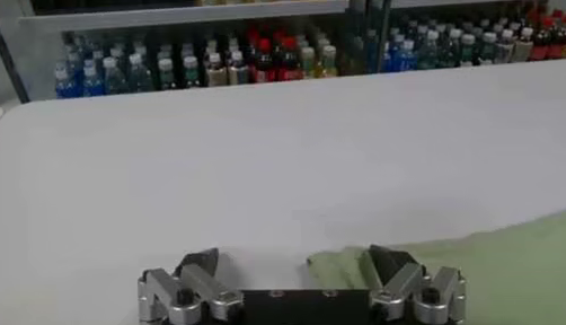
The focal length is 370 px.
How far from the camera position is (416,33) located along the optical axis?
1.274m

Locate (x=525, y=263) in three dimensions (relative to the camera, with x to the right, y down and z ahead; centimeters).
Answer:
(14.6, 6.1, 22.6)

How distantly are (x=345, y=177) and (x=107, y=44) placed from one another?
1137 mm

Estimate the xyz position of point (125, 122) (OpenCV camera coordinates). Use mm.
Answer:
(-152, -38, 354)

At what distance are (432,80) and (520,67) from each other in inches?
5.01

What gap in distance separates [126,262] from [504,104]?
384 millimetres

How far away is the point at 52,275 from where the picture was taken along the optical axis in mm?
213

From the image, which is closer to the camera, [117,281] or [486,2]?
[117,281]

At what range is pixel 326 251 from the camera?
232mm

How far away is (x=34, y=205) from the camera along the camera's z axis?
0.854 ft

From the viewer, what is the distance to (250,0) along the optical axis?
1.055m

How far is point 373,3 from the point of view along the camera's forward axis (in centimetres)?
103.7

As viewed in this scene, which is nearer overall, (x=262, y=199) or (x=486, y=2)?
(x=262, y=199)

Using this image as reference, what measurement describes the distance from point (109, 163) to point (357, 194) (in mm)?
201

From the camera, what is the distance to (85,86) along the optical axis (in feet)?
3.508

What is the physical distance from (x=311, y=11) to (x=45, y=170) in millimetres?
942

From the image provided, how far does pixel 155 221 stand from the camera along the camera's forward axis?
0.250 meters

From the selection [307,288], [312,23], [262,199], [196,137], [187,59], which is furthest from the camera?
[312,23]

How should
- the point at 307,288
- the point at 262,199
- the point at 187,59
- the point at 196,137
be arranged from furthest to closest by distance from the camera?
1. the point at 187,59
2. the point at 196,137
3. the point at 262,199
4. the point at 307,288

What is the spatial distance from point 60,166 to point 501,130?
0.389m

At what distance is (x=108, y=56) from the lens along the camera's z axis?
43.87 inches

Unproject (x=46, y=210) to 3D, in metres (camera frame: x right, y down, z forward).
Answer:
(-0.167, 0.034, 0.256)

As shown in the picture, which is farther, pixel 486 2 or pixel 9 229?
pixel 486 2
